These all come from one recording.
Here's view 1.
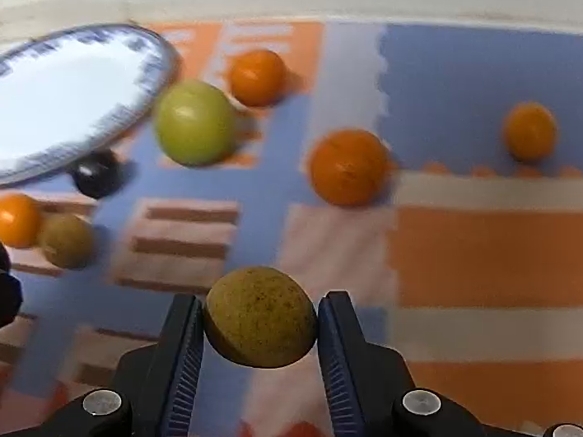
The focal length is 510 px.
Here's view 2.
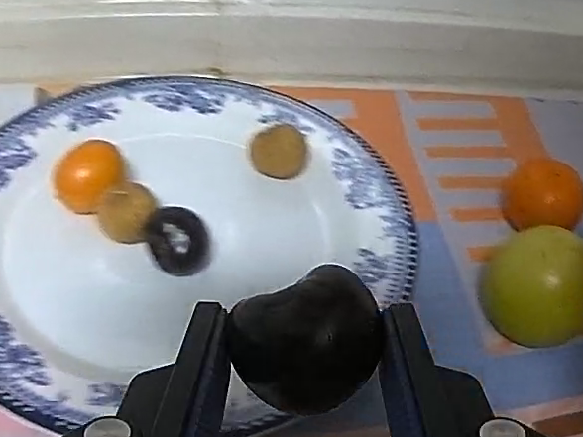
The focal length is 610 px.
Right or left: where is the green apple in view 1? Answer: left
